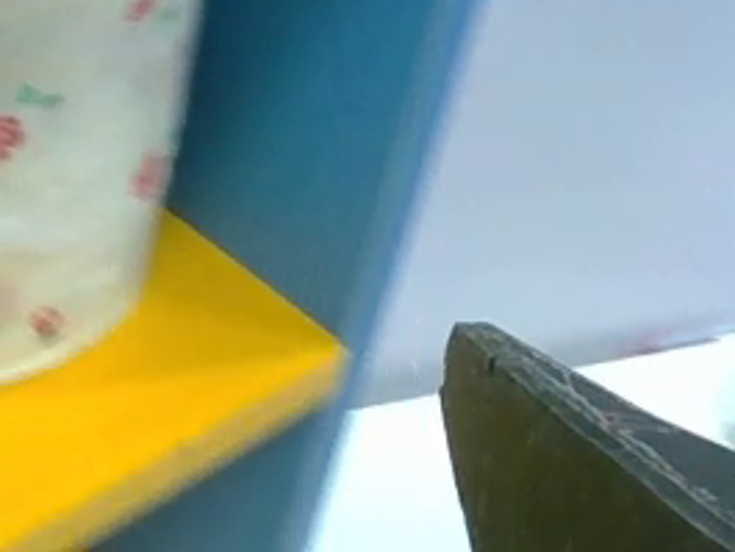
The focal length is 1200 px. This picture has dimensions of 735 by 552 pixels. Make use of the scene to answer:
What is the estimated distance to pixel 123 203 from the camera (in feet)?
0.70

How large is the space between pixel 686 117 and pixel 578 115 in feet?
0.23

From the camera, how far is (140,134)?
8.12 inches

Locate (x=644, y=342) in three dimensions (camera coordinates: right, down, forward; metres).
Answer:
(0.155, 0.037, 0.741)

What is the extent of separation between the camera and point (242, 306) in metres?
0.25

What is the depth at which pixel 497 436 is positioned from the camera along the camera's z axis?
0.434 ft

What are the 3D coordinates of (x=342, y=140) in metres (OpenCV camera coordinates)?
(-0.005, -0.026, 0.230)

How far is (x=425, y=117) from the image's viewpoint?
0.22 metres

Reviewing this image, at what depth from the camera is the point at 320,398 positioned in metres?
0.25

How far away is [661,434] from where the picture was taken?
4.39 inches

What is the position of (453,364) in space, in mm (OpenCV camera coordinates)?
(10, 11, 152)

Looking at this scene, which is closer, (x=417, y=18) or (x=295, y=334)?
(x=417, y=18)

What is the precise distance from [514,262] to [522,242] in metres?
0.01

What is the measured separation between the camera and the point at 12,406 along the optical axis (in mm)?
212

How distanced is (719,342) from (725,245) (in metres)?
0.07

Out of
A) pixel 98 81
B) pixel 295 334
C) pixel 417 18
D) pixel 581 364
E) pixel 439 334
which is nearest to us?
pixel 98 81

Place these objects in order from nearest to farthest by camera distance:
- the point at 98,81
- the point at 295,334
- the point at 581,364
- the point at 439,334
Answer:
the point at 98,81
the point at 295,334
the point at 439,334
the point at 581,364

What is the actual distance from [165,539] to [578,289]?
399mm

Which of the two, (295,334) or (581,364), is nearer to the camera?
(295,334)

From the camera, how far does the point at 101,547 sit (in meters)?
0.34

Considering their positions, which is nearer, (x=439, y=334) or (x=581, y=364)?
(x=439, y=334)

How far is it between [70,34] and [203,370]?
80mm

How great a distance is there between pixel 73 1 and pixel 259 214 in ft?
0.28
